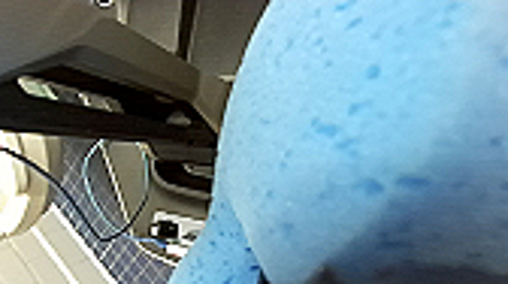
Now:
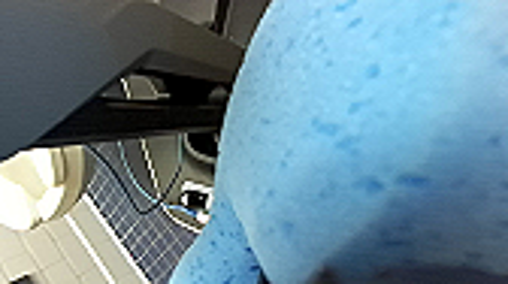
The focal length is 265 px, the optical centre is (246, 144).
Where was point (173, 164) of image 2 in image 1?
[140, 192]
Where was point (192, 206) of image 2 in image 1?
[162, 237]
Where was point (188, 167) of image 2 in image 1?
[157, 197]
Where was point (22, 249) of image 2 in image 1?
out of view
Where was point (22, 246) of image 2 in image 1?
out of view
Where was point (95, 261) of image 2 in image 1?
out of view
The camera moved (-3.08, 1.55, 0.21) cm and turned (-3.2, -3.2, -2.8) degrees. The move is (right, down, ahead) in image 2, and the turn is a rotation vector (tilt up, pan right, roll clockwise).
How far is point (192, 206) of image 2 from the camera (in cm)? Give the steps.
Match in image 1: (162, 237)
Lens distortion: small
With the camera's turn undone = (162, 237) rotated by (3.2, 3.2, 2.8) degrees = (175, 216)
Shift in x = 175 - 192 = -17 px
Pixels from centre = 175 - 246 = -71 px
Depth = (focal length * move right - pixels from centre * move ahead) / shift = (265 * (-3.08) - (-71) * 0.21) / (-17) = (-816.2 - (-14.91)) / (-17) = -801.29 / (-17) = 47.1 cm
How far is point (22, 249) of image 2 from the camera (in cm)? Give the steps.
Match in image 1: out of view, so can't triangulate
Depth ≈ 92.9 cm
